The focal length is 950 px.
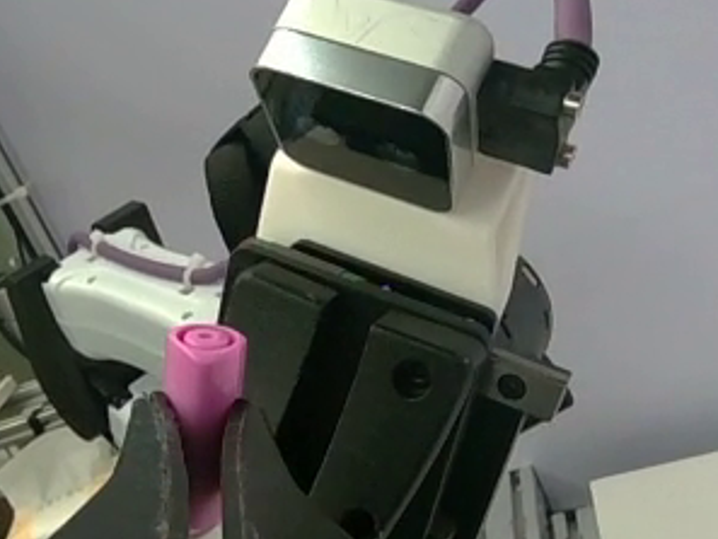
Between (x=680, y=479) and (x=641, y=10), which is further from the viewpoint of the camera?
(x=680, y=479)

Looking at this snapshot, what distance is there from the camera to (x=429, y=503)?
194 millimetres

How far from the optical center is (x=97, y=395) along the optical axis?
53.6 centimetres

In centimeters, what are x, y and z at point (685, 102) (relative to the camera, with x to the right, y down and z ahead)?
(21.5, -11.1, 67.3)

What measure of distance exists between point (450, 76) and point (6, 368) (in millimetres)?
1390

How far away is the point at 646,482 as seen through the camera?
73.4 centimetres

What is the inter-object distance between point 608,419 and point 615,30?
0.303 m

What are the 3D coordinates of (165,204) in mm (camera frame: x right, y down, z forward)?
(-153, -52, 737)

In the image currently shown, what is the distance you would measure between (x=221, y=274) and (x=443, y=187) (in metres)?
0.255

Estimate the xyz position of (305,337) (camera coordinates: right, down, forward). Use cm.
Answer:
(-1.1, 1.4, 19.5)

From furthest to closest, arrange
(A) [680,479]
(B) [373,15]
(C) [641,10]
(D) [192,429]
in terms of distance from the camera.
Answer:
(A) [680,479], (C) [641,10], (B) [373,15], (D) [192,429]

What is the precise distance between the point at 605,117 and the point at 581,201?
6.2 cm

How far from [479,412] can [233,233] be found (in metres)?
0.139

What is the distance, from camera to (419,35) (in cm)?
17.7

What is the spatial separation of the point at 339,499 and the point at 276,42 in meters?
0.091

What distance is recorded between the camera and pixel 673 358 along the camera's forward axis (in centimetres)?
75.1

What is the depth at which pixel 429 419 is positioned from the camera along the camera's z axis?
0.188m

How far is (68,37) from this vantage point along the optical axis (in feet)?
2.263

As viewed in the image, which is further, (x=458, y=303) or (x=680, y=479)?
(x=680, y=479)

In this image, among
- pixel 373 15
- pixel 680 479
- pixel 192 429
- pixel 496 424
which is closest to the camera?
pixel 192 429

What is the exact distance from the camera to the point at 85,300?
0.469m

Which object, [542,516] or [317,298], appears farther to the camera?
[542,516]

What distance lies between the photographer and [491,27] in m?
0.661
